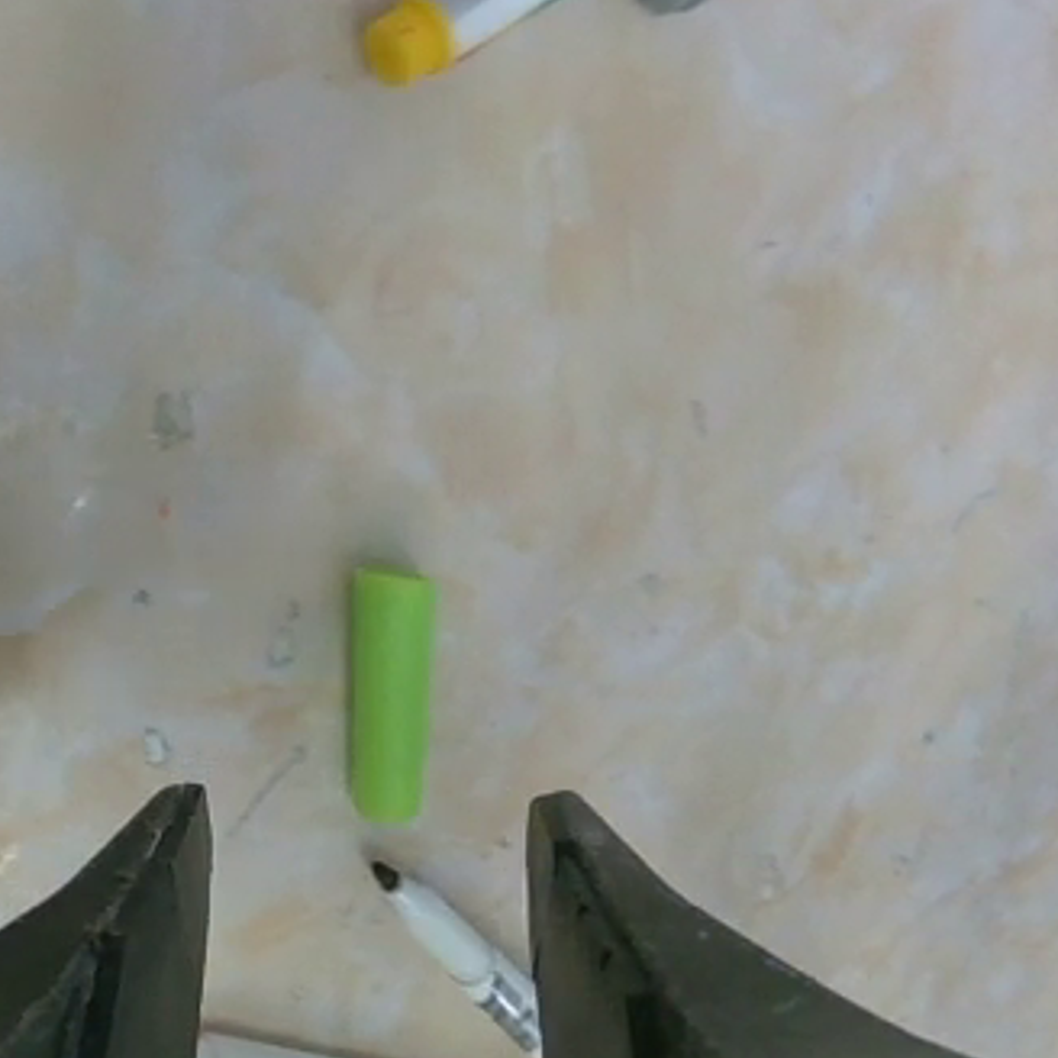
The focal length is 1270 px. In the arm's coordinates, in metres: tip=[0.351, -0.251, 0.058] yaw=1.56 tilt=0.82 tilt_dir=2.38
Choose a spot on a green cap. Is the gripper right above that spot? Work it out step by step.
Green cap: pixel (391, 598)
Spot straight below the gripper: (196, 718)
Error right in the picture ~ 0.028 m
Error up in the picture ~ 0.015 m
Picture right, in the arm's axes = (cos(yaw), sin(yaw)) = (cos(1.56), sin(1.56)) = (0.011, 1.000)
Picture up, in the arm's axes = (-sin(yaw), cos(yaw)) = (-1.000, 0.011)
Move = error right * picture right + error up * picture up = 0.028 * (0.011, 1.000) + 0.015 * (-1.000, 0.011) = (-0.015, 0.028) m
Goal = tip + move = (0.351, -0.251) + (-0.015, 0.028) = (0.336, -0.223) m
Distance to move = sqrt((-0.015)**2 + 0.028**2) = 0.032 m
Lined up (within 0.02 m)? 0.032 >= 0.02, so no
